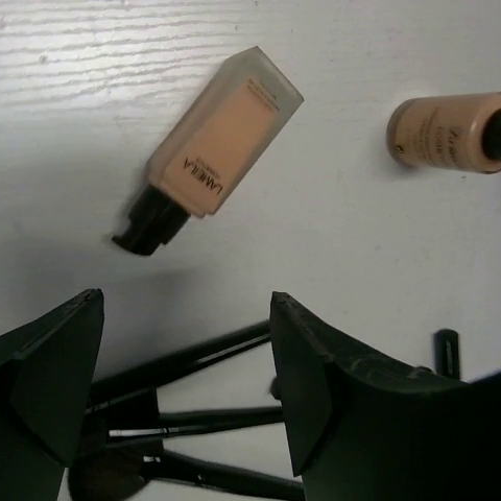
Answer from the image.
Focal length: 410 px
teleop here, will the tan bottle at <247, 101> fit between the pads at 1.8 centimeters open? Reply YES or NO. NO
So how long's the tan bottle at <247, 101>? Around 9.8 centimeters long.
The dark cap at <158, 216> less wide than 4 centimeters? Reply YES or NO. YES
